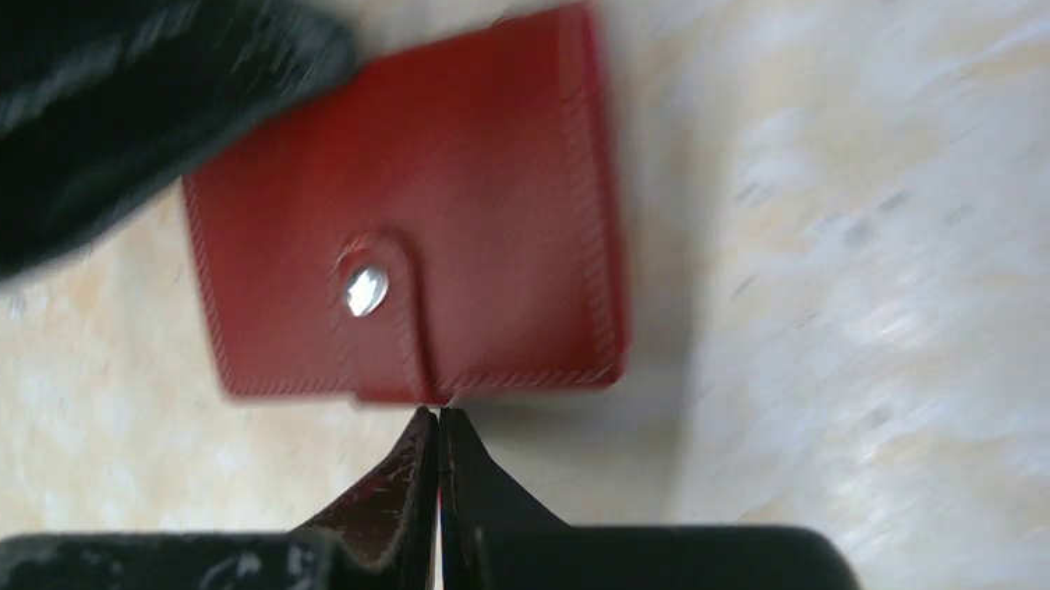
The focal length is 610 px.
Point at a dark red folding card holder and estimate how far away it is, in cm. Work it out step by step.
Position in the image: (431, 180)
Edge pixels: (382, 58), (434, 402)
Size in the image = √((434 − 382)² + (402 − 58)²) = 348 px
Actual size ≈ 7.4 cm
Distance = focal length × actual size ÷ size in the image = 610 × 7.4 ÷ 348 = 13.0 cm
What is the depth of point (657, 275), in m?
0.13
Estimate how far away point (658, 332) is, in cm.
13.1
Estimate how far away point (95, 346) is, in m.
0.20
